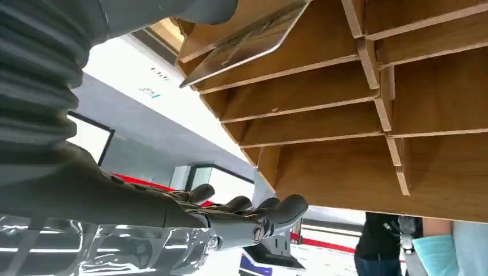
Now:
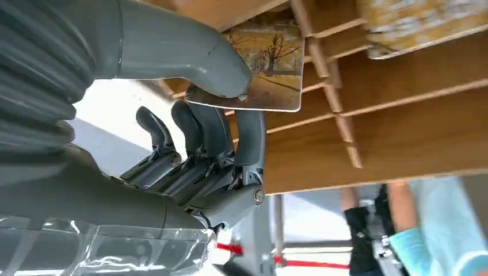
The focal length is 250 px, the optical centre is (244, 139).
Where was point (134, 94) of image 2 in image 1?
[154, 69]
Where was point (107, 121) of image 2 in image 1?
[130, 92]
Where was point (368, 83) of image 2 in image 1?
[429, 97]
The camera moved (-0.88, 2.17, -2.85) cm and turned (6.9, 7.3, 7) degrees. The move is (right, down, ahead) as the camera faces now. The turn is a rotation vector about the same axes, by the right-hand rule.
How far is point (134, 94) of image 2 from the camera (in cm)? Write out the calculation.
Same point in image 1: (154, 69)
Lens distortion: small
Without the rotation = (154, 69) rotated by (-6.9, -7.3, -7) degrees = (112, 111)
Parallax in x = 112 − 134 = -22 px
Pixels from centre = 112 − 244 = -132 px
Depth = (focal length × move right − pixels from centre × move ahead) ÷ parallax = (250 × (-0.88) − (-132) × (-2.85)) ÷ (-22) = (-220 − 376.2) ÷ (-22) = -596.2 ÷ (-22) = 27.1 cm
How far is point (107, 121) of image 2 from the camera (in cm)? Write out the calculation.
Same point in image 1: (130, 92)
Lens distortion: small
Without the rotation = (130, 92) rotated by (-6.9, -7.3, -7) degrees = (87, 137)
Parallax in x = 87 − 107 = -20 px
Pixels from centre = 87 − 244 = -157 px
Depth = (focal length × move right − pixels from centre × move ahead) ÷ parallax = (250 × (-0.88) − (-157) × (-2.85)) ÷ (-20) = (-220 − 447.45) ÷ (-20) = -667.45 ÷ (-20) = 33.4 cm
